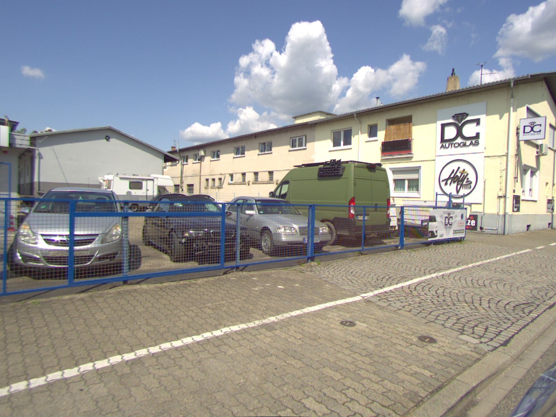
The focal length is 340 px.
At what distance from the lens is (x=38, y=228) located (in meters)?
5.32

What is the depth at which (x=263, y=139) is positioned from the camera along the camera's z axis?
3147 centimetres

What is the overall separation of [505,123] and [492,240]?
6.83 meters

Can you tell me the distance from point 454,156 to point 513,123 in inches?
118

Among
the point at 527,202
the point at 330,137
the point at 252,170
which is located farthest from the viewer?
the point at 252,170

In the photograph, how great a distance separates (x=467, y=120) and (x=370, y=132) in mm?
6124

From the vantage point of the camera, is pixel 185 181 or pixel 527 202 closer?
pixel 527 202

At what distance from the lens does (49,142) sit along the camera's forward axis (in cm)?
2838

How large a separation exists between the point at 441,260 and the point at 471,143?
12111mm

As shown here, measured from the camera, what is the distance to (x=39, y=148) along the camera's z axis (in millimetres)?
28001

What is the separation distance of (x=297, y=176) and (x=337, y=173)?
6.11ft

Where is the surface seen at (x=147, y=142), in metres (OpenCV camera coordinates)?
(-12.74, -6.19, 33.54)

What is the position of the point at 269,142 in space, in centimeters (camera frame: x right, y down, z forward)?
(-81, -591, 3225)

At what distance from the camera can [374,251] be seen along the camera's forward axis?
9646mm

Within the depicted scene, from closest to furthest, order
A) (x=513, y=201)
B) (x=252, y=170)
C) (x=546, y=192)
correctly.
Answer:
(x=513, y=201), (x=546, y=192), (x=252, y=170)

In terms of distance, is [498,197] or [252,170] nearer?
[498,197]

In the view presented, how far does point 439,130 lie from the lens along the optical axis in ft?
63.6

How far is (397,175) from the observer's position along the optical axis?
70.9 feet

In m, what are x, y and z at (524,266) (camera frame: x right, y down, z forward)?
(5.85, 1.32, 8.26)

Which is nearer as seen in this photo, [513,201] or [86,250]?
[86,250]

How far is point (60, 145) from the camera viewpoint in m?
29.0

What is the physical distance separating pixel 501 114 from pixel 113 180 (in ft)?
80.4

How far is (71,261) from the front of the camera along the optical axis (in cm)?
540
